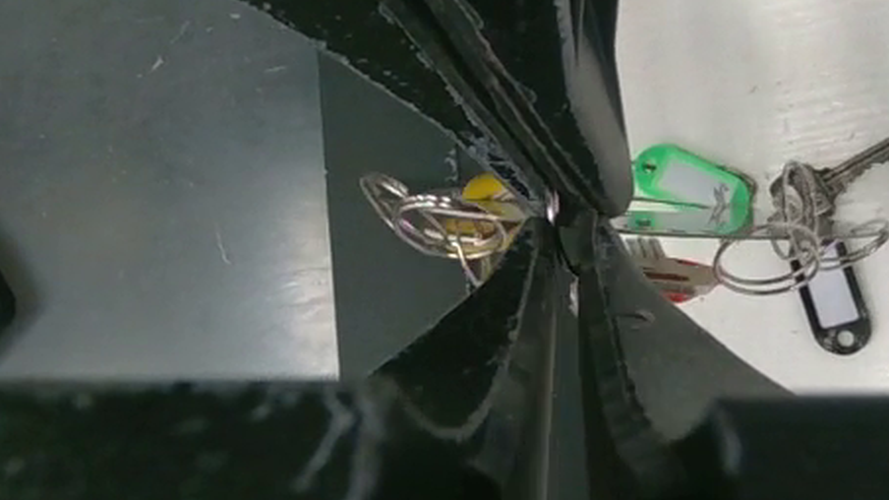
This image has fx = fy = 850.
the black tag seen at 834,312 lateral displacement from the jaws = Right by 101 millimeters.
fingers to the green tag seen at 683,189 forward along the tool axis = 119 millimeters.
the green tag seen at 683,189 lateral displacement from the jaws = Right by 45 millimeters.
lateral move to align with the silver key seen at 854,166 = Right by 109 millimeters.
